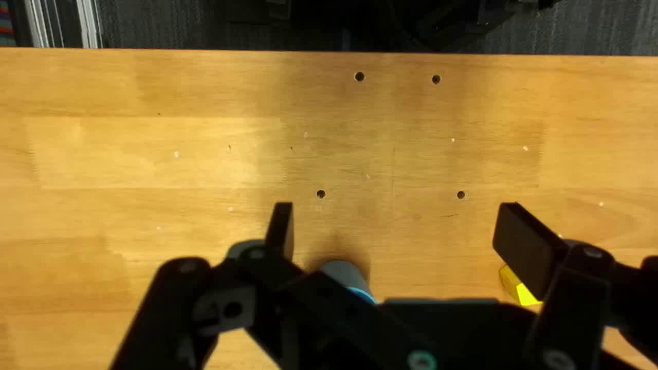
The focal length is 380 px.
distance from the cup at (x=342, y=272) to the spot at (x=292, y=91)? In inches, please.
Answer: 8.0
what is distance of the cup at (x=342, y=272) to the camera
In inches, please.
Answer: 16.4
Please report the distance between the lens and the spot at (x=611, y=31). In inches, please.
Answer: 48.5
